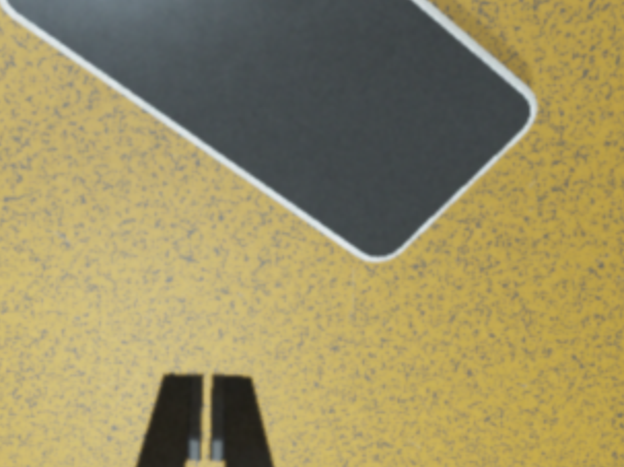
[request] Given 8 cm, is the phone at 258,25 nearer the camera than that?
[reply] No.
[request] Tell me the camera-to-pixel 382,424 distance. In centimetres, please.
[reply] 30
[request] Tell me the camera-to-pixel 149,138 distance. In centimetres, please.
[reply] 23
